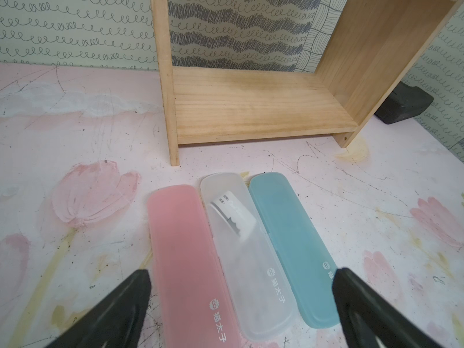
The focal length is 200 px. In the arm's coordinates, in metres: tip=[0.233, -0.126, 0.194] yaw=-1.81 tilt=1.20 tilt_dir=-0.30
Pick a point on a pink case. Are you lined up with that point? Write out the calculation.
Pink case: pixel (196, 305)
Going straight down, the gripper lands at: (217, 321)
Gap right in the image ~ -0.025 m
Gap up in the image ~ 0.013 m
Image right, in the arm's axes = (cos(yaw), sin(yaw)) = (cos(-1.81), sin(-1.81)) = (-0.237, -0.972)
Image up, in the arm's axes = (-sin(yaw), cos(yaw)) = (0.972, -0.237)
Move = gap right * image right + gap up * image up = -0.025 * (-0.237, -0.972) + 0.013 * (0.972, -0.237) = (0.019, 0.021) m
New position = tip + move = (0.233, -0.126) + (0.019, 0.021) = (0.252, -0.105) m
Distance to move = sqrt(0.019**2 + 0.021**2) = 0.028 m
Lined up (within 0.02 m)? 0.028 >= 0.02, so no
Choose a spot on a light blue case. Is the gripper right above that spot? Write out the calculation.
Light blue case: pixel (304, 255)
Going straight down, the gripper lands at: (217, 321)
Gap right in the image ~ 0.116 m
Gap up in the image ~ 0.073 m
Image right, in the arm's axes = (cos(yaw), sin(yaw)) = (cos(-1.81), sin(-1.81)) = (-0.237, -0.972)
Image up, in the arm's axes = (-sin(yaw), cos(yaw)) = (0.972, -0.237)
Move = gap right * image right + gap up * image up = 0.116 * (-0.237, -0.972) + 0.073 * (0.972, -0.237) = (0.043, -0.130) m
New position = tip + move = (0.233, -0.126) + (0.043, -0.130) = (0.276, -0.256) m
Distance to move = sqrt(0.043**2 + (-0.130)**2) = 0.137 m
Lined up (within 0.02 m)? 0.137 >= 0.02, so no
